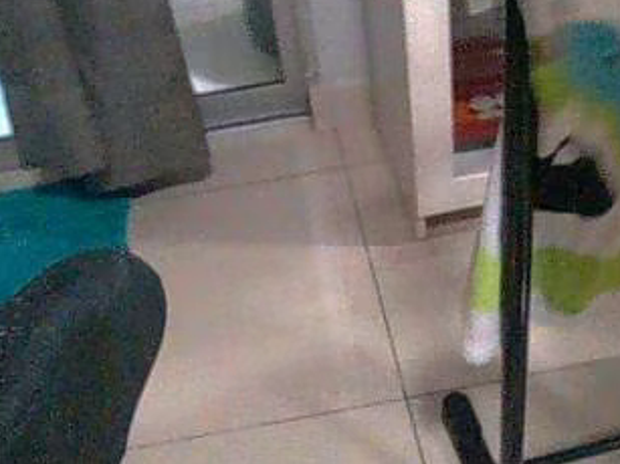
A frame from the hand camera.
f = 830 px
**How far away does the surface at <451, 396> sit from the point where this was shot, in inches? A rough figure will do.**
42 in

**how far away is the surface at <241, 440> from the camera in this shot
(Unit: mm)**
1060 mm

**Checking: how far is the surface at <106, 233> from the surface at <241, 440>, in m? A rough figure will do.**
0.50 m

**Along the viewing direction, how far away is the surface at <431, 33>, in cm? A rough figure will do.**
109 cm

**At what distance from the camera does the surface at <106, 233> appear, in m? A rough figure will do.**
1.40 m

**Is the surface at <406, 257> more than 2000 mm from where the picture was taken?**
No

